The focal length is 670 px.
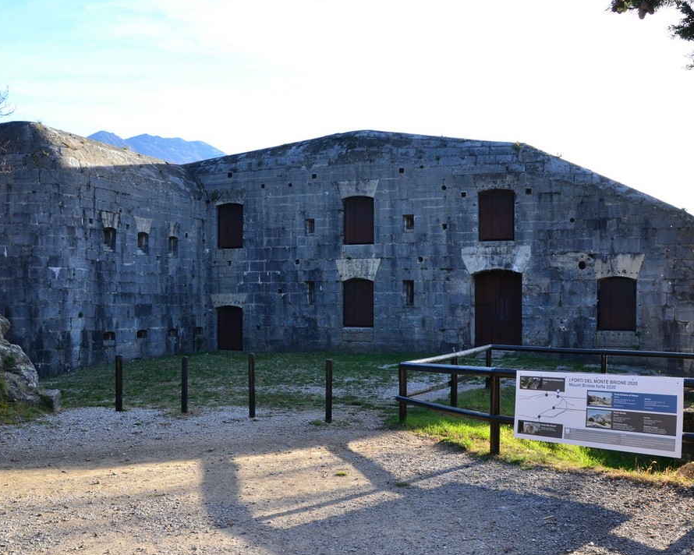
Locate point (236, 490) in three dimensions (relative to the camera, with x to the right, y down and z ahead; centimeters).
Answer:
(-93, 179, 558)

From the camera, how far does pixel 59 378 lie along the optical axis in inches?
531

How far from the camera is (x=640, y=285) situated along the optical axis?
1545 cm

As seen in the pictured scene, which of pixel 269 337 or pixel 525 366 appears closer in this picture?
pixel 525 366

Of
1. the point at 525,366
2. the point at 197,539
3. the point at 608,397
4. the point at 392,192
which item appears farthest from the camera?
the point at 392,192

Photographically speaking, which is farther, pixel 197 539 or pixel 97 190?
pixel 97 190

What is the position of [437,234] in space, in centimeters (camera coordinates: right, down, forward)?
(234, -111, 1733)

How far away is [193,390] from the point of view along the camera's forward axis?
11683 mm

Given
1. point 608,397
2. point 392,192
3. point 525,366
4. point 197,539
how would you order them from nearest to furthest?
point 197,539 → point 608,397 → point 525,366 → point 392,192

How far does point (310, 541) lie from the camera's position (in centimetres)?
440

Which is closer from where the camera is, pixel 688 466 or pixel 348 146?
pixel 688 466

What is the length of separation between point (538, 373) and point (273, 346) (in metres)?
13.5

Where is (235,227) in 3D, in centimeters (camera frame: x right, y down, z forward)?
(-323, -146, 1945)

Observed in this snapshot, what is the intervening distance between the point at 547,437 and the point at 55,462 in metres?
4.80

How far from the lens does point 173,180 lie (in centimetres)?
1840

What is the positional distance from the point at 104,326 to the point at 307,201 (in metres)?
6.32

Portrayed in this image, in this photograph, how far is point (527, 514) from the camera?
15.8ft

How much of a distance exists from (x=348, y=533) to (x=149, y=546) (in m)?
1.31

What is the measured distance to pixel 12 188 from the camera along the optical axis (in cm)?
1424

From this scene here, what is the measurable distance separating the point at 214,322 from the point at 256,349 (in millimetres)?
1563

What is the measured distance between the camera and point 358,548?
427cm

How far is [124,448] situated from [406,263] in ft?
36.9

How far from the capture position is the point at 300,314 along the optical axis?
18560 mm
